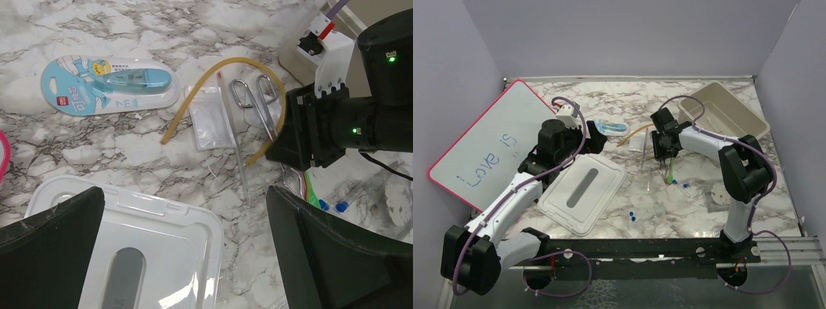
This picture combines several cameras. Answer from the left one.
Q1. The blue correction-tape pack at (112, 84) is on the left or the right of the end effector?
A1. left

Q2. What depth does the camera see the white lid at (137, 258) at, in centimeters? Leave out the unit.
A2. 29.3

Q3. Depth of the blue correction-tape pack at (112, 84) from the viewer, in centimeters? Leave out the unit.
A3. 33.5

Q4. Determine if the white lid at (137, 258) is positioned left of the end effector.
A4. yes

